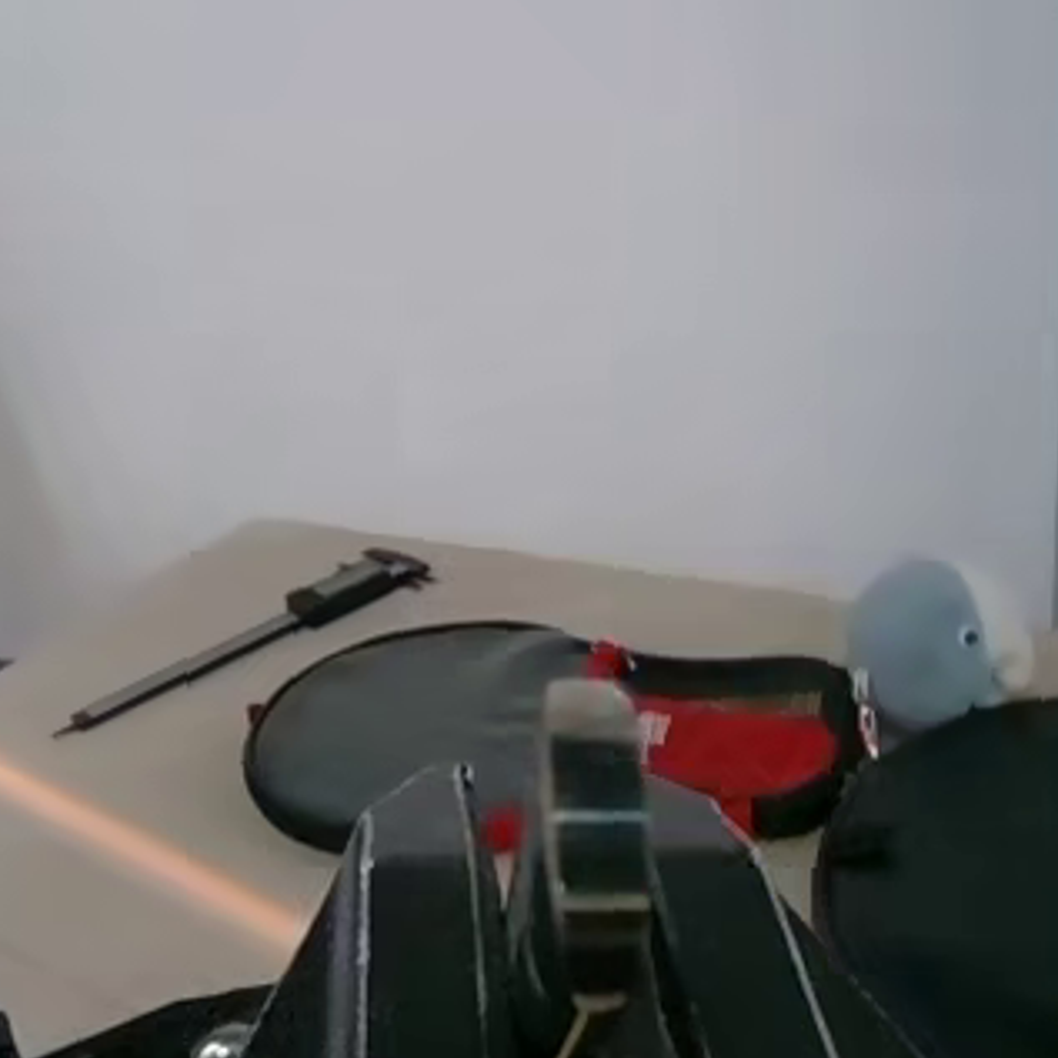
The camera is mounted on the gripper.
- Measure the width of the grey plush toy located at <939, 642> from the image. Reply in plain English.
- Edge to edge, the grey plush toy located at <939, 642> spans 62 mm.
